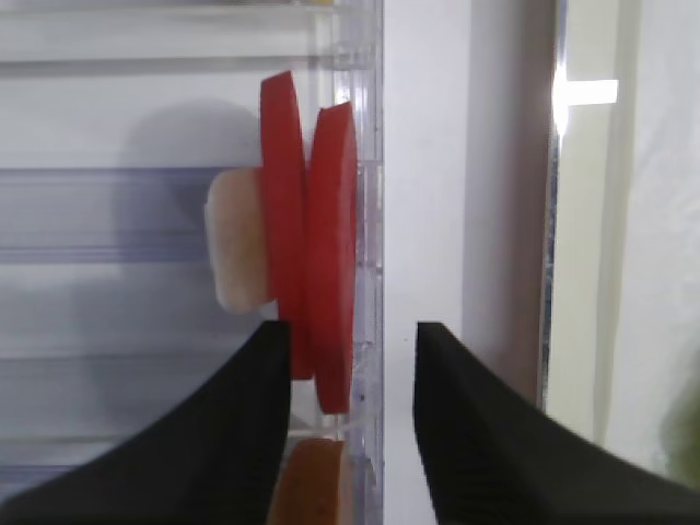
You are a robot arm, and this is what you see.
What's the camera depth reading for point (415, 479)? Measure in centimetres.
=> 21.3 cm.
How far does point (544, 349) lie from the point of view of this shot? Measure in centimetres.
=> 19.0 cm.
What depth does the camera see point (581, 307) at? Measure in centimetres.
=> 20.0 cm.
how far away is point (376, 84) from the camera in this shot
Measure in centimetres.
=> 18.8 cm.
How far is point (61, 440) from where the picture was taken? Measure in centimetres.
=> 20.7 cm.
Estimate the distance from the camera to point (411, 240). Measure in centimetres.
=> 19.7 cm.
depth of point (223, 136)
Measure in centimetres.
=> 19.0 cm.
